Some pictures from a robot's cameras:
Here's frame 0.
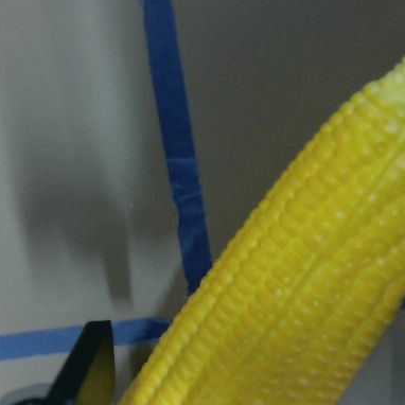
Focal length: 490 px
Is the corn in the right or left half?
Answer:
Right
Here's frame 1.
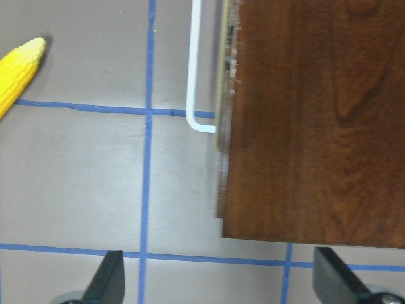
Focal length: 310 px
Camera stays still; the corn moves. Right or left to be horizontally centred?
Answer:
Right
